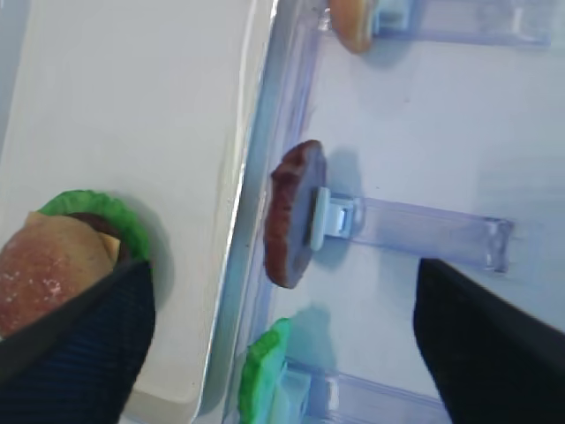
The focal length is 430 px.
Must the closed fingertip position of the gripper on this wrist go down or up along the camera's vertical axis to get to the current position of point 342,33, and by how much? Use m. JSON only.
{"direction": "up", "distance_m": 0.123}

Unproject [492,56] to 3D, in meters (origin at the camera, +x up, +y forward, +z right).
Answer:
(0.093, 0.286, 0.136)

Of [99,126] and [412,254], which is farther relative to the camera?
[99,126]

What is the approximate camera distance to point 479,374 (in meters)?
0.087

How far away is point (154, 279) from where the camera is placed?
0.350 meters

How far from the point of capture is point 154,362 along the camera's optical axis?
34.9cm

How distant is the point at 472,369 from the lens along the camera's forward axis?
9.1 cm

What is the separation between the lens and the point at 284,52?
32.7cm

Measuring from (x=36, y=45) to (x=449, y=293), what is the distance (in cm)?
42.0

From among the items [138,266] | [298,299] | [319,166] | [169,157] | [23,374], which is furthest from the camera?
[169,157]

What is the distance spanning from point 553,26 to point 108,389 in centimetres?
31.6

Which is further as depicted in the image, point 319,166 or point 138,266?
point 319,166

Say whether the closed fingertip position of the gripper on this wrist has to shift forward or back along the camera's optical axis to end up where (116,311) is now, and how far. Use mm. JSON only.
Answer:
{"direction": "back", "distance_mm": 25}

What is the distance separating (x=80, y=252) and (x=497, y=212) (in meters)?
0.274

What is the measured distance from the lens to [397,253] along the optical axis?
0.301 m

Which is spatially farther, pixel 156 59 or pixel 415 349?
pixel 156 59

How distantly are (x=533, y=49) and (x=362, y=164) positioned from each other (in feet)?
0.426

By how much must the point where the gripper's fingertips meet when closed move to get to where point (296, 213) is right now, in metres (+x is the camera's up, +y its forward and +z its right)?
(0.017, 0.112, 0.007)

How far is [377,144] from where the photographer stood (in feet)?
1.003

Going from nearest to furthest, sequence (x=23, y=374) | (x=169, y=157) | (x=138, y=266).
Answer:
(x=23, y=374) < (x=138, y=266) < (x=169, y=157)

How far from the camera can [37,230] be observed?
0.293 metres

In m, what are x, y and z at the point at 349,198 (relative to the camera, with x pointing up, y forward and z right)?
(0.000, 0.310, 0.046)

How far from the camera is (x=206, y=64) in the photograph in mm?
343

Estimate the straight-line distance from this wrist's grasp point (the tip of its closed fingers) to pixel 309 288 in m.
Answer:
0.200

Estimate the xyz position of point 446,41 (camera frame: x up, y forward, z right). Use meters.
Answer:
(0.106, 0.294, 0.109)

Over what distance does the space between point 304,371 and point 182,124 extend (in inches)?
8.32

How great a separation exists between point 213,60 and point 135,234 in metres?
0.149
